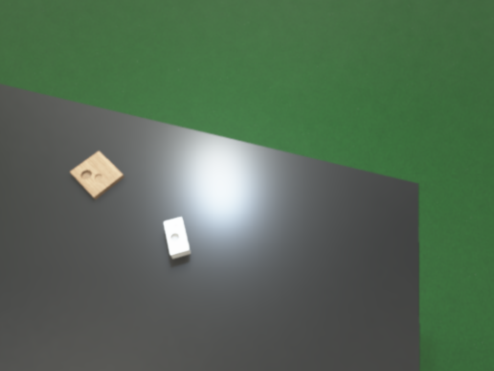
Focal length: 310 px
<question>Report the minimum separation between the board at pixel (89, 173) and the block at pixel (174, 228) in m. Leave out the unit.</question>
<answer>0.179</answer>
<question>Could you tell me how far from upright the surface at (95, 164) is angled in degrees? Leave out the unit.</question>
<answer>90</answer>
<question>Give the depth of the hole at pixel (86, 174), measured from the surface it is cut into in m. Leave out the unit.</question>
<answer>0.011</answer>
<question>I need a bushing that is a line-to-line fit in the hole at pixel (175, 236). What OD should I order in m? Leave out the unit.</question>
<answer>0.020</answer>
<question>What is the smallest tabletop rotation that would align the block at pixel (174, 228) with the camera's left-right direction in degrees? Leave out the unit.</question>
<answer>72</answer>
